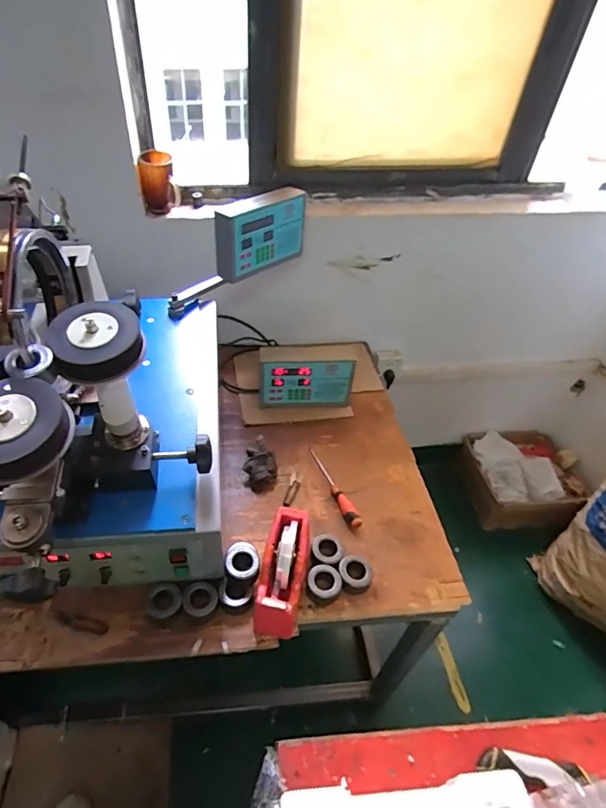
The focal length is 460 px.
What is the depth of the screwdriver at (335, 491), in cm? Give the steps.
Edge pixels: (312, 449), (354, 530)
Physical size parallel to the image plane ~ 19.6 cm
Size in pixels = sqrt((354 - 312)**2 + (530 - 449)**2) = 91 px
Depth = focal length * physical size / size in pixels = 460 * 19.6 / 91 = 99.1 cm
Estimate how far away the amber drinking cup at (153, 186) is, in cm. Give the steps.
Edge pixels: (151, 148), (160, 215)
Physical size parallel to the image plane ~ 15.6 cm
Size in pixels = sqrt((160 - 151)**2 + (215 - 148)**2) = 68 px
Depth = focal length * physical size / size in pixels = 460 * 15.6 / 68 = 105.5 cm
